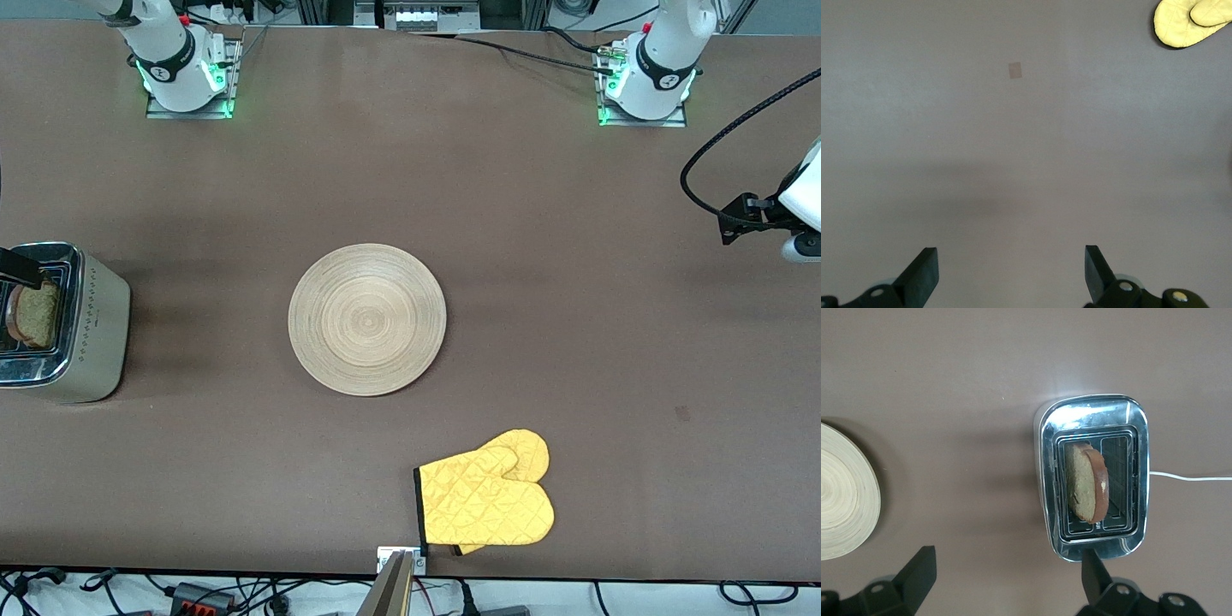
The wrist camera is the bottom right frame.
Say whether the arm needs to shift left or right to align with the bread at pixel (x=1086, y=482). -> Right
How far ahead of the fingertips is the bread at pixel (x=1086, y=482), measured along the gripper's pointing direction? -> 16.5 cm
